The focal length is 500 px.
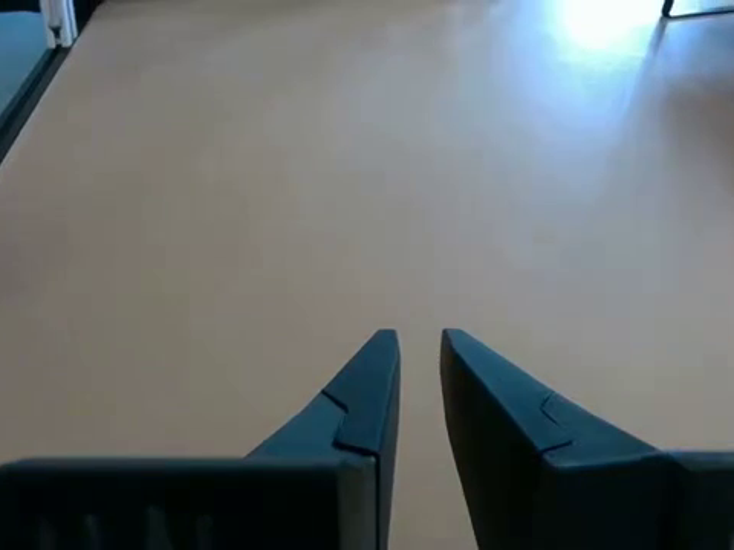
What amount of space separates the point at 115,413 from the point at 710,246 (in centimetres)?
27.6

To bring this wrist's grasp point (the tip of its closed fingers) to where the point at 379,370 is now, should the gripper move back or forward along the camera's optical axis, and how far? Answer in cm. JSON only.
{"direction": "back", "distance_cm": 2.6}

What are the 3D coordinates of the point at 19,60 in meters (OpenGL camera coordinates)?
(-0.291, 0.180, -0.422)

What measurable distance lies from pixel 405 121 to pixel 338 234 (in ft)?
0.39

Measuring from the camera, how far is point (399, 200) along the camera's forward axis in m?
0.27

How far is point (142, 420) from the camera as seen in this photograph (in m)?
0.19

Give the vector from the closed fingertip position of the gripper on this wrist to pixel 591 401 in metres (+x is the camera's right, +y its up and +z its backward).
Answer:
(0.070, -0.029, -0.075)

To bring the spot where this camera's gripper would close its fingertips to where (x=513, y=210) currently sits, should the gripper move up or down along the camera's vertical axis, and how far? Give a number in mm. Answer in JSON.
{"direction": "up", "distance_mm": 53}

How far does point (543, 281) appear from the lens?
0.23m

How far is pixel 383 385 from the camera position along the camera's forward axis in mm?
77

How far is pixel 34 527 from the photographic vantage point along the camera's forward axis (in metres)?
0.04

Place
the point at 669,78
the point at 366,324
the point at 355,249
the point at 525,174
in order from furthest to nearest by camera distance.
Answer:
1. the point at 669,78
2. the point at 525,174
3. the point at 355,249
4. the point at 366,324

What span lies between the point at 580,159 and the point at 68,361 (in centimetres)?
28.5

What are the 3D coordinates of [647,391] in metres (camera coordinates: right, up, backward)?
(0.107, -0.045, -0.185)

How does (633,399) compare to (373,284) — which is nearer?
(633,399)

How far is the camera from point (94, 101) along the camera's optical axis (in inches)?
14.45

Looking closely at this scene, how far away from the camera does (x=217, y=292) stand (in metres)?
0.23

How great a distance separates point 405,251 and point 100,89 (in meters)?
0.29

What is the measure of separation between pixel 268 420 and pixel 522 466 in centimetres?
13.5

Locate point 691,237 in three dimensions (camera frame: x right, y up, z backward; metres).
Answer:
(0.163, 0.019, -0.243)

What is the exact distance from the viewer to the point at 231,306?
224mm

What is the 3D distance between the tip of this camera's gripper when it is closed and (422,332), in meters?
0.10

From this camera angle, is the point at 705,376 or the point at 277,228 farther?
the point at 277,228

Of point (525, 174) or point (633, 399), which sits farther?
point (525, 174)

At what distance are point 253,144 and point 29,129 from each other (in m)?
0.16

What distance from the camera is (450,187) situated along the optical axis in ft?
0.92

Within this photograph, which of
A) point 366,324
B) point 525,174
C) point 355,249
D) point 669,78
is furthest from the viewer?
point 669,78
